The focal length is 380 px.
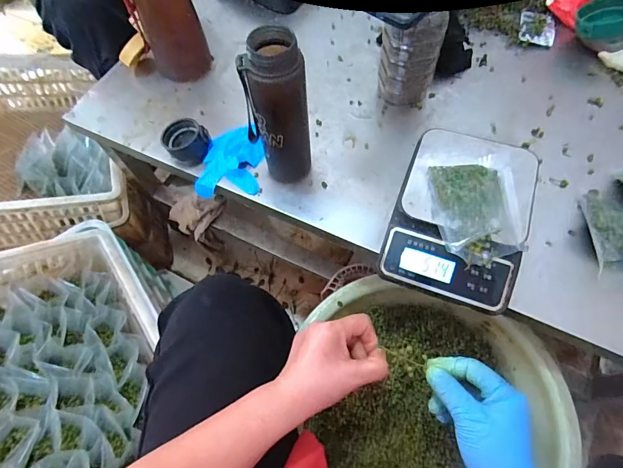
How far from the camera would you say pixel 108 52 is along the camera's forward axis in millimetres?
734

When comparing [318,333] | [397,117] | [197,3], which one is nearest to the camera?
[318,333]

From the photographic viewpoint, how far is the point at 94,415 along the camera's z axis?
1.757ft

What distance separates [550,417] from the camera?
0.495 meters

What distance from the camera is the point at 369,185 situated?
1.728ft

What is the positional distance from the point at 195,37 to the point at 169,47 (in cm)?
4.5

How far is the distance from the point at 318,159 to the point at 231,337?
27.5 centimetres

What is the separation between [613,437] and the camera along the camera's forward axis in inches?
29.36

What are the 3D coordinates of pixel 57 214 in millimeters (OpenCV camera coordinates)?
(-503, -39, 742)

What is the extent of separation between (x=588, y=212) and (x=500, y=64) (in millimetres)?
299

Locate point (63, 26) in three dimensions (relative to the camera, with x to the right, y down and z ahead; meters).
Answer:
(-0.461, -0.386, 0.696)

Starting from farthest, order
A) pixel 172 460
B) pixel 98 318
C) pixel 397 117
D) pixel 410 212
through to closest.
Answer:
1. pixel 98 318
2. pixel 397 117
3. pixel 410 212
4. pixel 172 460

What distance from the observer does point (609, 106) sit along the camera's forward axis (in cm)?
56.5

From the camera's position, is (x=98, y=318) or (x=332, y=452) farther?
(x=98, y=318)

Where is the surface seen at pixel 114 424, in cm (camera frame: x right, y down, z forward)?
(-28.7, 27.7, 54.6)

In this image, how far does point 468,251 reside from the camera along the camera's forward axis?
409 millimetres

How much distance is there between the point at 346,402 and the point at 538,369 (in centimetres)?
26.9

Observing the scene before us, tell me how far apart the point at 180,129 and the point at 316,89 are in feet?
0.738

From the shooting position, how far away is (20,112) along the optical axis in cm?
95.5

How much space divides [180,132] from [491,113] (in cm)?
46.6

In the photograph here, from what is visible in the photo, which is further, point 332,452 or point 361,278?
point 361,278

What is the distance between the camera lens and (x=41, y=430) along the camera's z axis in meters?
0.508

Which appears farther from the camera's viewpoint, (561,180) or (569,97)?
(569,97)
